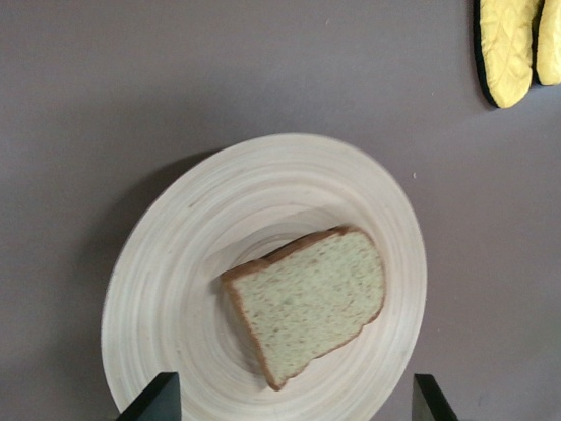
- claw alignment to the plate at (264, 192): 3.6 cm to the left, then 9.4 cm up
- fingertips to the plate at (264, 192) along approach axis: 16.9 cm
